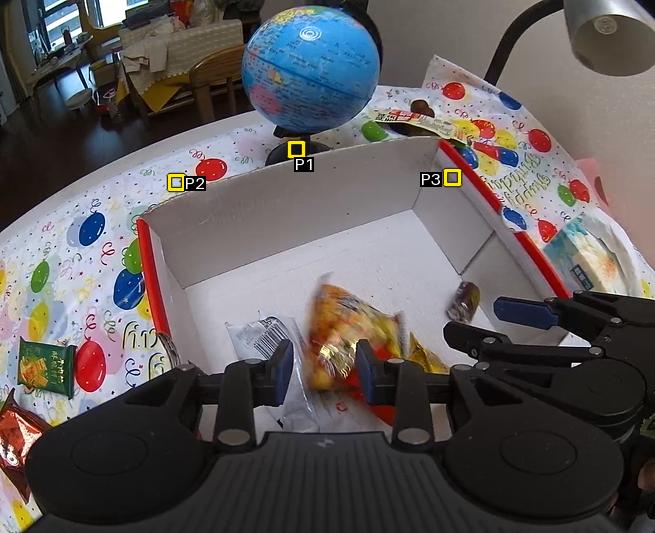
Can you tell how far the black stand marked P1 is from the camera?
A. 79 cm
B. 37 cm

B

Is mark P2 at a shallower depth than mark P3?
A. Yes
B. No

B

